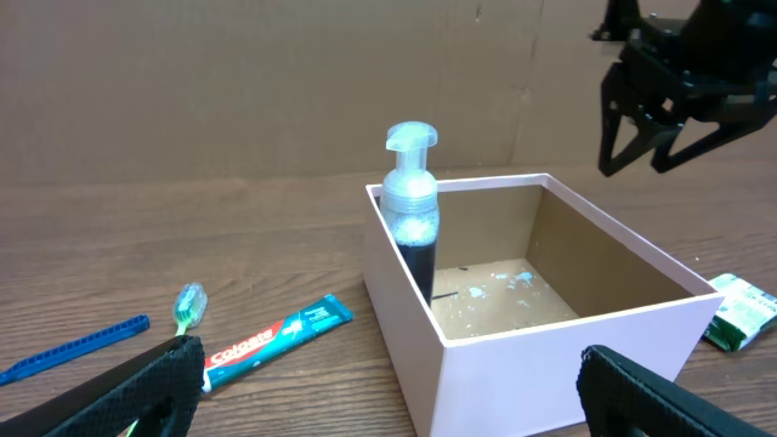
1. For the fingers to point straight at the box seen at [487, 372], how much horizontal and vertical travel is needed? Roughly is fine. Spell it out.
Right fifty-three millimetres, down ninety-three millimetres.
2. Give the lateral move that would center the gripper on the bottle seen at [408, 198]. Roughly is fine. Spell it out.
Right fourteen millimetres.
3. How much more forward travel do the fingers need to be level with the bottle seen at [408, 198]? Roughly is fine. Spell it out.
One hundred ninety-one millimetres.
4. How far does the hand have to reach forward to get level with the box seen at [487, 372]? Roughly is fine. Spell it out.
Eighty-two millimetres.
